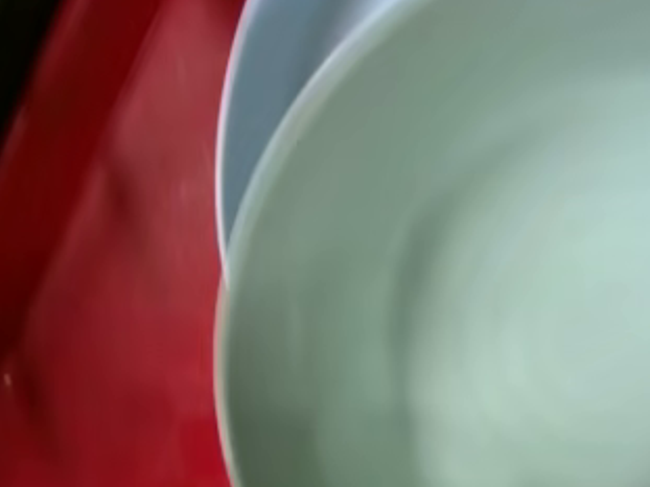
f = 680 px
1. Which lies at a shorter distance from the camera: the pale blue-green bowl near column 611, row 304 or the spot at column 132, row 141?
pale blue-green bowl near column 611, row 304
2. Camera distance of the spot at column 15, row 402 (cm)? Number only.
15.8
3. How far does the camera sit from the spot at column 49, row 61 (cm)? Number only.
15.0
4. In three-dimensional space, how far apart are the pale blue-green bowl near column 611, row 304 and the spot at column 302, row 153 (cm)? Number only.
6.2
